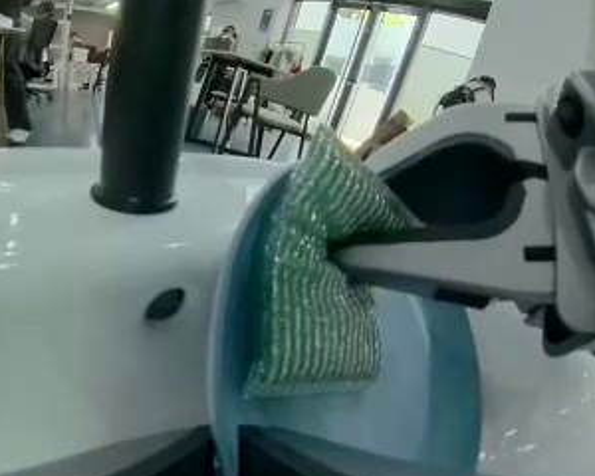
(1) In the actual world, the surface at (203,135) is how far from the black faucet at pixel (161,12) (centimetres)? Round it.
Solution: Straight line: 258cm.
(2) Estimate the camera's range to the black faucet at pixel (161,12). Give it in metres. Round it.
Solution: Looks like 0.10m.
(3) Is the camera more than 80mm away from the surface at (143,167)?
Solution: yes
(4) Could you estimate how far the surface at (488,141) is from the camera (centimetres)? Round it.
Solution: That's 13cm.
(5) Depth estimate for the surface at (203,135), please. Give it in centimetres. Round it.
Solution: 244cm.
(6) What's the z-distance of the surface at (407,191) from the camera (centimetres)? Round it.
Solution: 17cm from the camera.
